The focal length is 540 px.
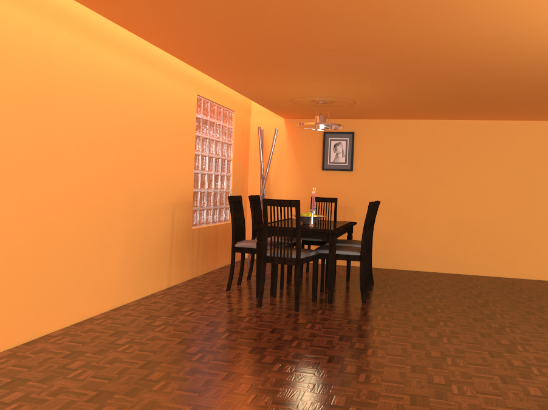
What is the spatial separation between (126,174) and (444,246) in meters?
3.76

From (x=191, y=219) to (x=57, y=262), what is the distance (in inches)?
75.2

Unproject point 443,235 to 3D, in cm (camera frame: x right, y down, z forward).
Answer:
(190, 34, 603)

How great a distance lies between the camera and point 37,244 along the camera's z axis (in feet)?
9.69

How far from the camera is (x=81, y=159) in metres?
3.30

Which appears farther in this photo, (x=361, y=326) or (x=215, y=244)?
(x=215, y=244)

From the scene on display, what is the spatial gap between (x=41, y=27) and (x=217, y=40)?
0.94m

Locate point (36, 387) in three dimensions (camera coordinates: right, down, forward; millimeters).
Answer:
(-1003, 771, 2298)

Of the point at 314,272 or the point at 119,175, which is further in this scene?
the point at 314,272

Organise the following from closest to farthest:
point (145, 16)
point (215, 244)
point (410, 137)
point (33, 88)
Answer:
point (145, 16), point (33, 88), point (215, 244), point (410, 137)

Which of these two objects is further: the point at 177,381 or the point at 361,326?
the point at 361,326

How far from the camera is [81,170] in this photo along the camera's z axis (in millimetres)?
3308

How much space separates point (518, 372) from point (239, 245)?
239cm

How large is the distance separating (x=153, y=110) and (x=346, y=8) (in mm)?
2143

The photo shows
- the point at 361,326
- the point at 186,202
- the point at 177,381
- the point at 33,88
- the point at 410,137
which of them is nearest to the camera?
the point at 177,381

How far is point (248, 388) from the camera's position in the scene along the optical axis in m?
2.37

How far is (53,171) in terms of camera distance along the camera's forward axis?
3.05 meters

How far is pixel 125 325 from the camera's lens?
3315 mm

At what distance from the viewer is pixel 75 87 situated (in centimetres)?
320

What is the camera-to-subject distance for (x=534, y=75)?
11.9ft

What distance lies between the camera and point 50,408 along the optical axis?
2.09 meters

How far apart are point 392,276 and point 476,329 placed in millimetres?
2061

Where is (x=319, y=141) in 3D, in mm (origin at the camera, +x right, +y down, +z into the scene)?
(536, -759, 6362)
